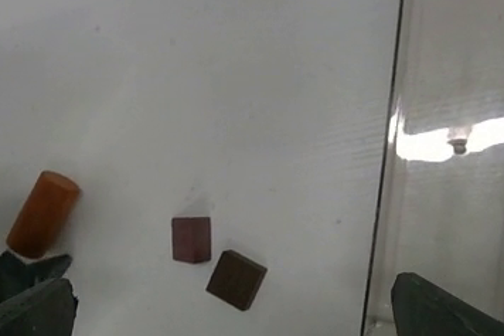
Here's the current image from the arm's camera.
With x counting up from the image's left edge, would assigning the orange-brown cylinder at pixel (43, 217)'s x to the dark brown cube at pixel (238, 275) by mistake give an x that is too large or too small? -> too small
To tow the orange-brown cylinder at pixel (43, 217) toward the nearer side edge of the picture, do you pull it left? -> yes
Looking from the bottom of the picture upward, is the orange-brown cylinder at pixel (43, 217) seen earlier than the dark brown cube at pixel (238, 275)? -> no
